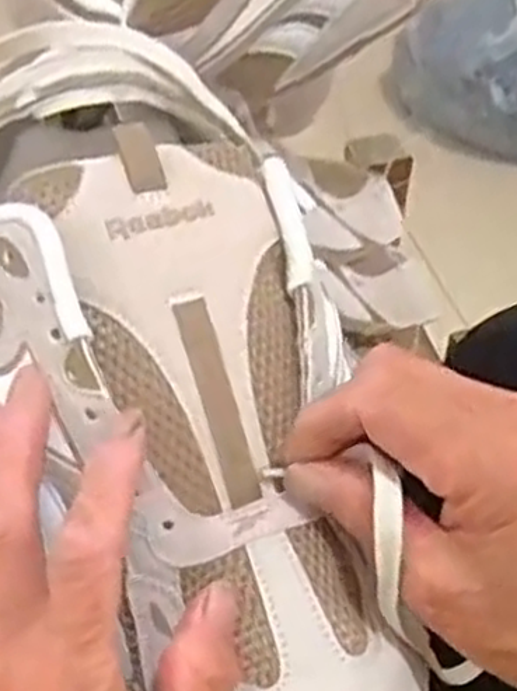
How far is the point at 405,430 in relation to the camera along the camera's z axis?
264 mm

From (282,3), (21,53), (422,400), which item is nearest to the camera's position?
(422,400)

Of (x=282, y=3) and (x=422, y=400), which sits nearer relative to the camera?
(x=422, y=400)

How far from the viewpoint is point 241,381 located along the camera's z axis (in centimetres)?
30.0

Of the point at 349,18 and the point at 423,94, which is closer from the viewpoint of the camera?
the point at 349,18

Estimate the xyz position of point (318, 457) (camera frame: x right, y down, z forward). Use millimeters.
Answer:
(18, 34, 286)

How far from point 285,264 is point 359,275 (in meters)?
0.247

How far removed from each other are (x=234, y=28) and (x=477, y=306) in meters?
0.816

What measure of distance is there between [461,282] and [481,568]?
0.999 metres

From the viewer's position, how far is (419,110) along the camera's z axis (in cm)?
137.6

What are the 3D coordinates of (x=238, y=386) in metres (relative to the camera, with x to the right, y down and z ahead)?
(-0.006, 0.013, 0.299)

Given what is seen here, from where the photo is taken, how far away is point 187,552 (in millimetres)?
286

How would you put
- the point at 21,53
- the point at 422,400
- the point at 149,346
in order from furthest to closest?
the point at 21,53, the point at 149,346, the point at 422,400

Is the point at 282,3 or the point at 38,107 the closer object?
the point at 38,107

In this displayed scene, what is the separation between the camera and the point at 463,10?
1.279 meters

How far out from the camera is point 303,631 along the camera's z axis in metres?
0.272

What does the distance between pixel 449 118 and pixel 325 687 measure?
3.779 ft

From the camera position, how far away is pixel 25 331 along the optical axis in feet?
0.948

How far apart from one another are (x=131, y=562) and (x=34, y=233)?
0.337ft

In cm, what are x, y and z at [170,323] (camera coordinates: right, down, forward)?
(-2.7, -0.6, 29.8)

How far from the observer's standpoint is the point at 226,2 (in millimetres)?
418

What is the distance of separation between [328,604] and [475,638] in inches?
1.74

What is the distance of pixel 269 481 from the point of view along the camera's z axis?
0.297m
